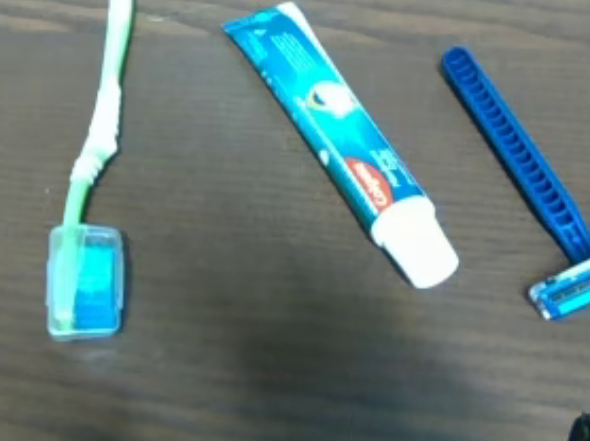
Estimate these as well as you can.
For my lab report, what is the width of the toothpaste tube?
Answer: 23 mm
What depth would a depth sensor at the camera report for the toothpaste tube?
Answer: 269 mm
